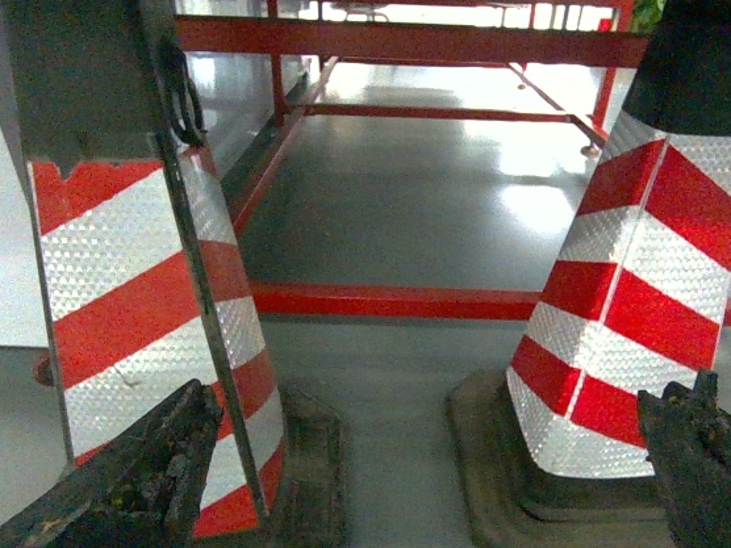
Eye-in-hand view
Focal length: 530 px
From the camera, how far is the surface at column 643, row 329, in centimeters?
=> 55.9
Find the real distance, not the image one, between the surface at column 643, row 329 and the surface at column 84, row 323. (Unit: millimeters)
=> 548
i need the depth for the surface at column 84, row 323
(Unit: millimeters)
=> 469
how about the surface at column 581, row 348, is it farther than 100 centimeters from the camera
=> No.
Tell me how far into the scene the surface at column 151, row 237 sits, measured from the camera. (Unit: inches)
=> 17.4
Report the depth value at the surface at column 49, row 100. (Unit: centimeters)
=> 40.2
